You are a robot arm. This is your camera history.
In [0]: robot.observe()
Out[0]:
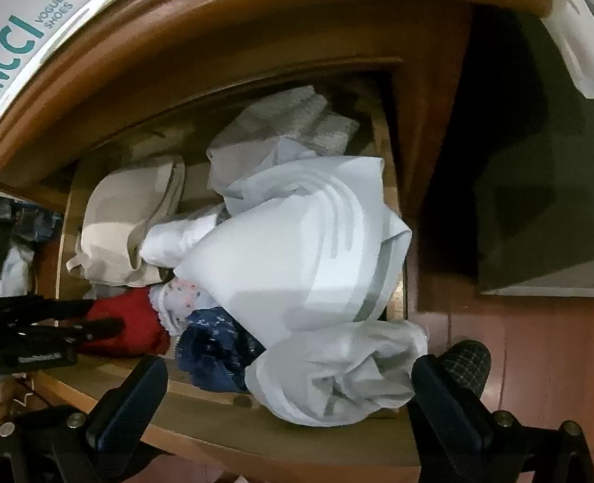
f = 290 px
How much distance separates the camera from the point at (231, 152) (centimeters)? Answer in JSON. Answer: {"value_cm": 24.0}
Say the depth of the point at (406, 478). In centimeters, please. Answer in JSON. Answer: {"value_cm": 8.3}
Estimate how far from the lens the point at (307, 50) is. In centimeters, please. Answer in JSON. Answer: {"value_cm": 11.1}
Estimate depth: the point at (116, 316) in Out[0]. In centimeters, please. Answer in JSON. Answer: {"value_cm": 23.0}
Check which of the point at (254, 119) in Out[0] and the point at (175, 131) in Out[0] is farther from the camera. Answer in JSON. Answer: {"value": "point at (175, 131) in Out[0]"}
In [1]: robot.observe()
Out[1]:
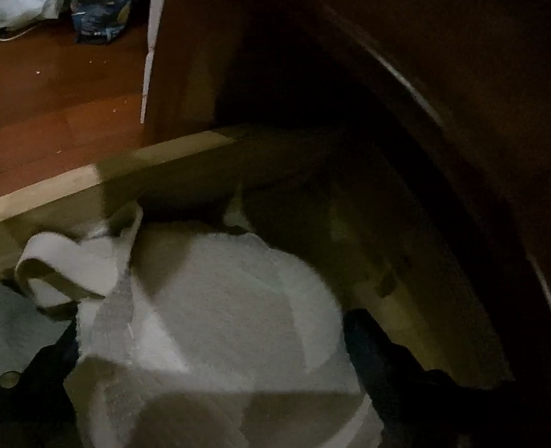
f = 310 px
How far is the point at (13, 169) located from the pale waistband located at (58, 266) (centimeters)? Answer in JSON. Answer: {"value_cm": 47.2}
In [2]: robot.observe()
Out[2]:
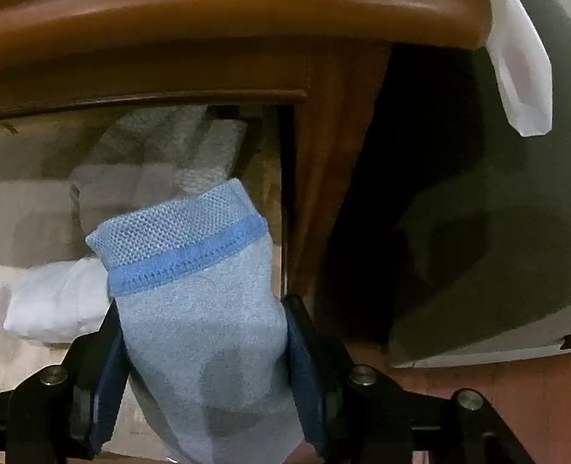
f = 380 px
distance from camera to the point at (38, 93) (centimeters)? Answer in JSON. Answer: {"value_cm": 13.0}
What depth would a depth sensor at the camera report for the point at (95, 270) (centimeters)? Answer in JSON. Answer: {"value_cm": 20.9}
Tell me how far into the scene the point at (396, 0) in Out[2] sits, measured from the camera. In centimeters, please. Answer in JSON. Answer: {"value_cm": 7.4}
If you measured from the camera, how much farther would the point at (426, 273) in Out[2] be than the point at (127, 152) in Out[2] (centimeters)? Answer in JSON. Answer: {"value_cm": 7.5}
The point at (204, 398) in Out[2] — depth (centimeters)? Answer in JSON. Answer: {"value_cm": 9.8}
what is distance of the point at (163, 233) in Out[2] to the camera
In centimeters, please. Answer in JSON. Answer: {"value_cm": 9.2}
